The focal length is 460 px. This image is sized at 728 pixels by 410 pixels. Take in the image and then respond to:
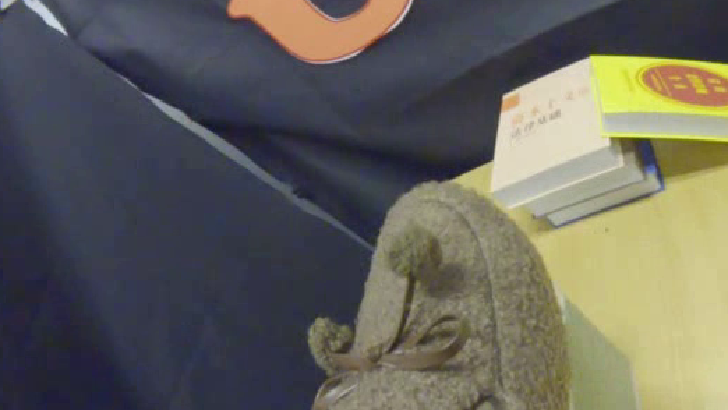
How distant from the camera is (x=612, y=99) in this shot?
0.46 meters

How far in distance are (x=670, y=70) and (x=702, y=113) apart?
0.13m

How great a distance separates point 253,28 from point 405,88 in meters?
0.34

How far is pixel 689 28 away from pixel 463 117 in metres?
0.45

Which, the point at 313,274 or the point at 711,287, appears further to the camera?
the point at 313,274

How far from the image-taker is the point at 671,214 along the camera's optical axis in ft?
1.49

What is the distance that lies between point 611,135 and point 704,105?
0.12 m

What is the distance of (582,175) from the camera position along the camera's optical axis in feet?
1.63

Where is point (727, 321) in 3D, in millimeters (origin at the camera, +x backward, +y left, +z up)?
(-312, -332, -112)

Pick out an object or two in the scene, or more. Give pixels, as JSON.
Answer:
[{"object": "brown fleecy shoe", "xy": [446, 347]}]

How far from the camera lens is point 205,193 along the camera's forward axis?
99.3 centimetres

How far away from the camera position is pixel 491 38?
71.5 centimetres

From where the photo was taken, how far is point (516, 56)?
0.72 meters

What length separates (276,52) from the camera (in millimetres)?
847

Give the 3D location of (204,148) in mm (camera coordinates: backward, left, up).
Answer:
(-1020, 379, 164)

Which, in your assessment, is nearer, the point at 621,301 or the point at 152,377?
the point at 621,301

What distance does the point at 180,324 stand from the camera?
878 millimetres
